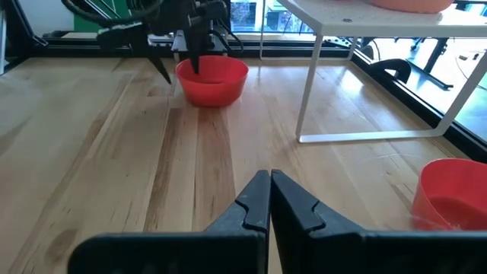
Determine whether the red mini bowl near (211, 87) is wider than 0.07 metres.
yes

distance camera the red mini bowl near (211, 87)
0.365 metres

